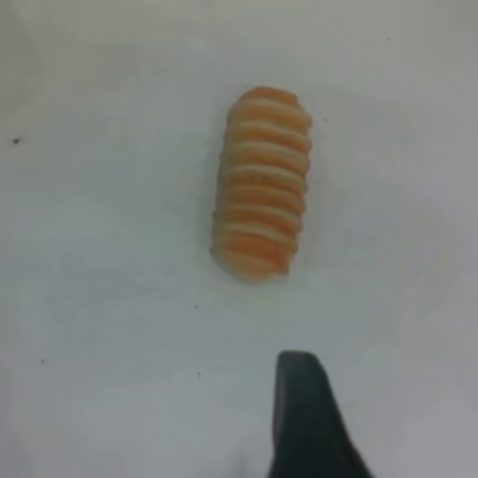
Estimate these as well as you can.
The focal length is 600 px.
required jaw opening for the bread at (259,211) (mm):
62
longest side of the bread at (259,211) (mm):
146
